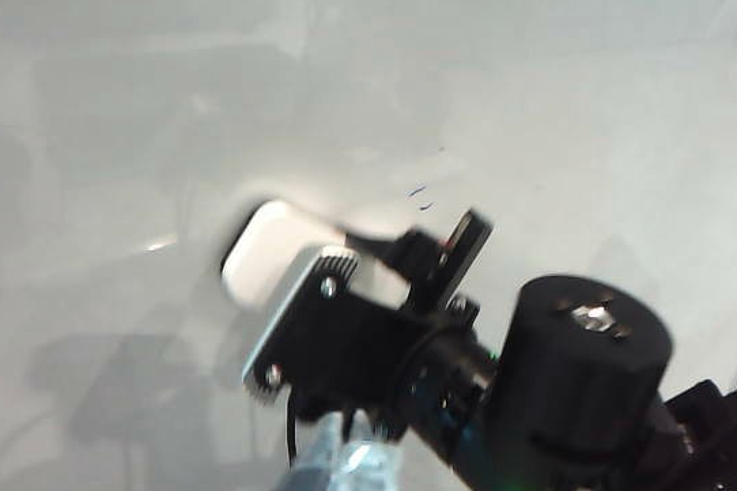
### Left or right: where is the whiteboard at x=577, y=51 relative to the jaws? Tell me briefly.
That's right.

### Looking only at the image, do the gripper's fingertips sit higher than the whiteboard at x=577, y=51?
No.

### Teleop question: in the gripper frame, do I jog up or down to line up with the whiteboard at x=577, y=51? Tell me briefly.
Move the gripper down.

